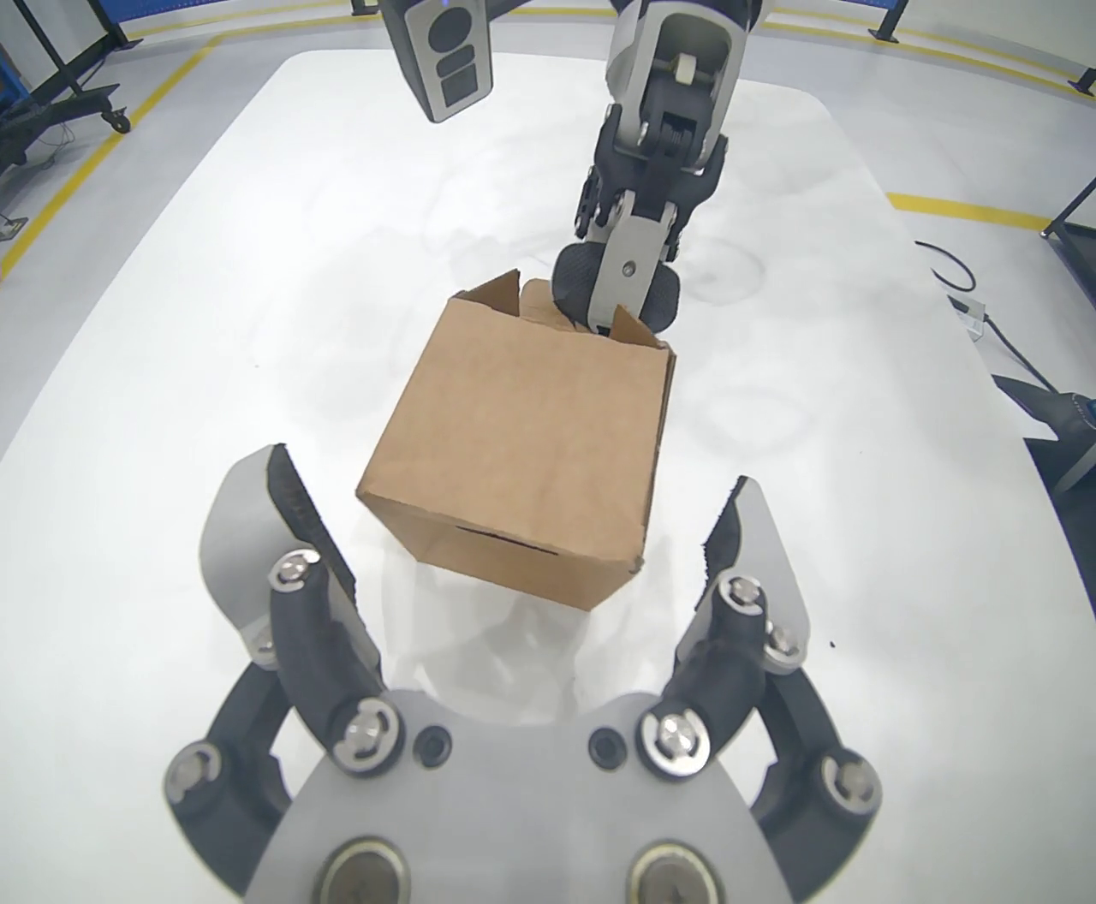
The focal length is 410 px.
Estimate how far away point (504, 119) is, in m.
0.36
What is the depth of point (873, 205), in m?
0.33
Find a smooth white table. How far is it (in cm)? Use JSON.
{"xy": [215, 300], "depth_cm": 25.3}
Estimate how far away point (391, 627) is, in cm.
17.2
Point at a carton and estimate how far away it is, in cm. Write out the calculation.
Pixel: (522, 445)
Edge pixels: (404, 390), (653, 487)
Size in the image = sqrt((653 - 404)^2 + (487 - 390)^2) = 267 px
Physical size: about 7.8 cm
Distance from the camera = focal length * physical size / size in the image = 410 * 7.8 / 267 = 12.0 cm
